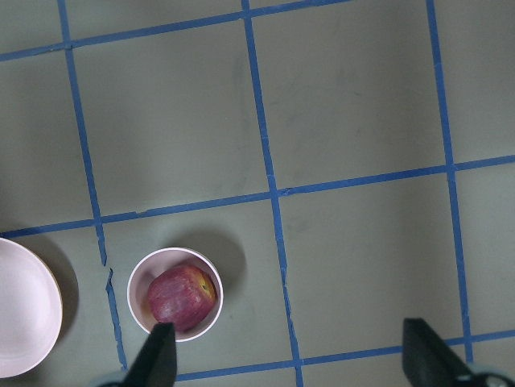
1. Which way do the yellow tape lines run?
The tape lines are blue, running both ways.
2. What's the sideways correction so the jaws line up with the apple at pixel [182, 298], in inches? Use signs: + is right.
-4
3. Estimate the distance between the fingertips and the bowl at pixel [173, 252]. Answer in inches.
15
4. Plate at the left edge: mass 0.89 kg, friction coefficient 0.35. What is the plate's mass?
The plate's mass is 0.89 kg.
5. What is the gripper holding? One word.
Nothing
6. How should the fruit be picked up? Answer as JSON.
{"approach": "from above", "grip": "gentle, around its sides", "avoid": "bumping the rim around it"}
